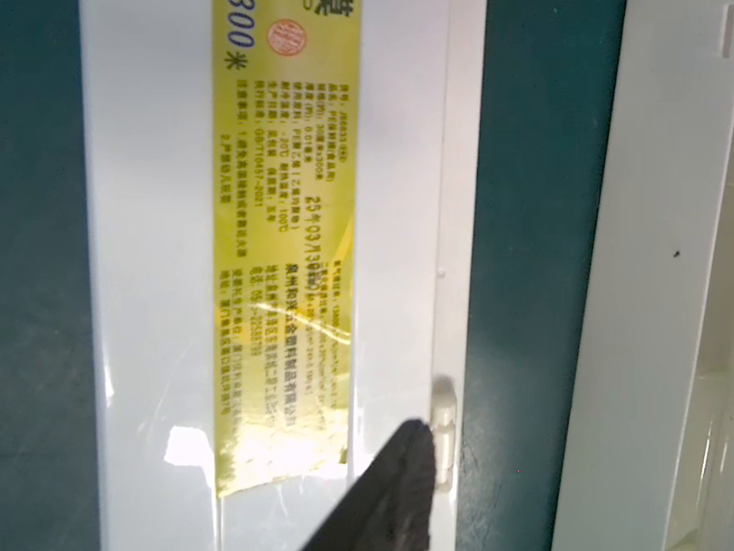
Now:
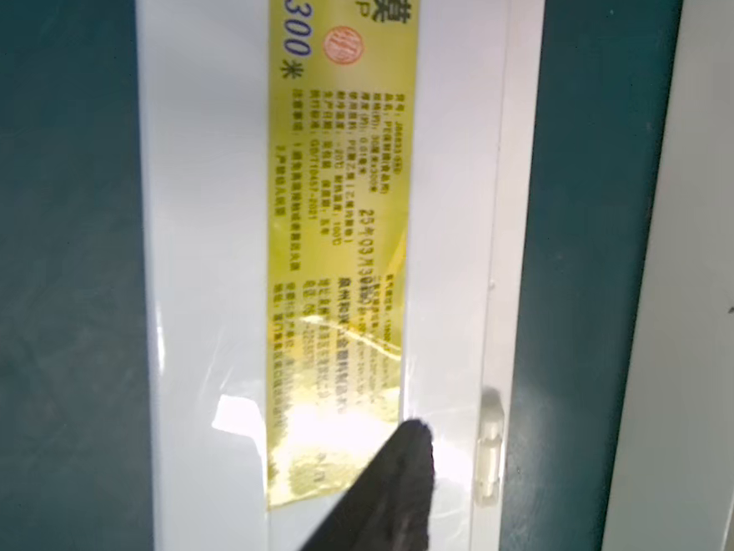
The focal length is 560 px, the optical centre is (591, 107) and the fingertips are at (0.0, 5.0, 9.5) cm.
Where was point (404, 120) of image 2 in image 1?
[348, 110]
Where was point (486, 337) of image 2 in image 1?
[436, 325]
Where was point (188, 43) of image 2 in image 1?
[132, 35]
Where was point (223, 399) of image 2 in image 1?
[171, 388]
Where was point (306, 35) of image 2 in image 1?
[250, 27]
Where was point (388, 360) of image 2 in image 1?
[338, 345]
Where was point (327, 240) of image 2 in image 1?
[273, 226]
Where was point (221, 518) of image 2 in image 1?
[169, 512]
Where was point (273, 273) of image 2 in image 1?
[220, 260]
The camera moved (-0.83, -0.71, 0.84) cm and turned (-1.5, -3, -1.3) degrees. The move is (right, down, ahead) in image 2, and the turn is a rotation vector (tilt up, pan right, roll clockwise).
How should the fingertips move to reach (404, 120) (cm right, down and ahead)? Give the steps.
Same point in image 1: (348, 110)
Lens distortion: small
With the camera's turn undone = (348, 110) rotated by (1.5, 3, 1.3) degrees = (382, 90)
Parallax in y = 90 − 120 = -30 px
Pixels from centre = 90 − 107 = -17 px
Depth = (focal length × move down − pixels from centre × move ahead) / parallax = (560 × (-0.71) − (-17) × 0.84) / (-30) = (-397.6 − (-14.28)) / (-30) = -383.32 / (-30) = 12.8 cm
Right of the camera = (x − centre x) × depth / focal length = (404 − 591) × 12.8 / 560 = -4.3 cm
Down from the camera = (y − centre y) × depth / focal length = (120 − 107) × 12.8 / 560 = 0.3 cm
Offset = (right, down, depth) − fingertips = (-4.3, 0.3, 12.8) − (0.0, 5.0, 9.5) = (-4.3, -4.7, 3.3) cm
Would the fingertips close on that exact spot? no
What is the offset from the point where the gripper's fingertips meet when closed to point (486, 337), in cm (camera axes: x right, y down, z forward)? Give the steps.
Same point in image 1: (436, 325)
Lens distortion: small
With the camera's turn undone = (436, 325) rotated by (1.5, 3, 1.3) degrees = (464, 302)
Parallax in y = 302 − 337 = -35 px
Pixels from centre = 302 − 107 = 195 px
Depth = (focal length × move down − pixels from centre × move ahead) / parallax = (560 × (-0.71) − 195 × 0.84) / (-35) = (-397.6 − 163.8) / (-35) = -561.4 / (-35) = 16.0 cm
Right of the camera ≈ -3.0 cm
Down from the camera ≈ 6.1 cm
Offset = (right, down, depth) − fingertips = (-3.0, 6.1, 16.0) − (0.0, 5.0, 9.5) = (-3.0, 1.1, 6.5) cm
Would the fingertips close on that exact spot? no
